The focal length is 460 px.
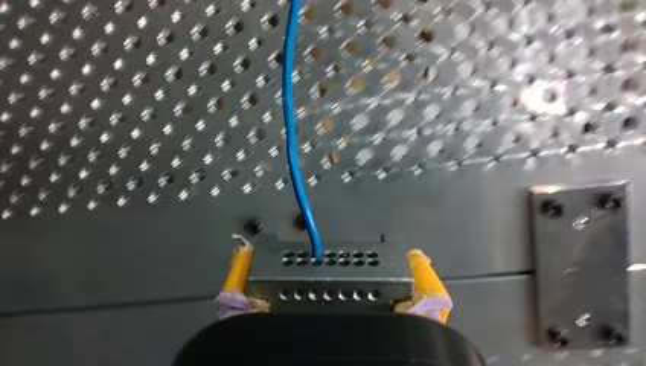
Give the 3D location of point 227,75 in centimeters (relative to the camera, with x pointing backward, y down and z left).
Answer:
(-25.7, -6.7, 5.4)

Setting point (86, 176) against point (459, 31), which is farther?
point (86, 176)

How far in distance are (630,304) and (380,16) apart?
8.32 inches

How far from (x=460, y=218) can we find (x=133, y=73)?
0.20m

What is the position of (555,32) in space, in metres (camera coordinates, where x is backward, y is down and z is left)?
(-0.235, -0.083, -0.118)

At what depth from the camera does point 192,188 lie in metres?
0.28

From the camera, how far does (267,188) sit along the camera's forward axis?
271 millimetres

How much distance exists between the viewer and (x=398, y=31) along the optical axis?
0.24 m

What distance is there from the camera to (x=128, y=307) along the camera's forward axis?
0.983 feet

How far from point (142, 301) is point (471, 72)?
0.796ft

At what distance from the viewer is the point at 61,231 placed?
0.29m

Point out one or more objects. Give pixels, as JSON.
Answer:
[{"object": "blue cable", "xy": [291, 115]}, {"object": "grey metal connector", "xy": [328, 279]}]

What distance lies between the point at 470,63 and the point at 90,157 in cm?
22.5

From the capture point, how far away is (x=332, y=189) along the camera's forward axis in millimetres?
267

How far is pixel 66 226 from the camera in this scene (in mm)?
290

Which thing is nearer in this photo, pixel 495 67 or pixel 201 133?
pixel 495 67

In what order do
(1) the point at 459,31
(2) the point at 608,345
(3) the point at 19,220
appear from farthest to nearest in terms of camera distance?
(3) the point at 19,220 → (2) the point at 608,345 → (1) the point at 459,31

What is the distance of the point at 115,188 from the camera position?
281 millimetres
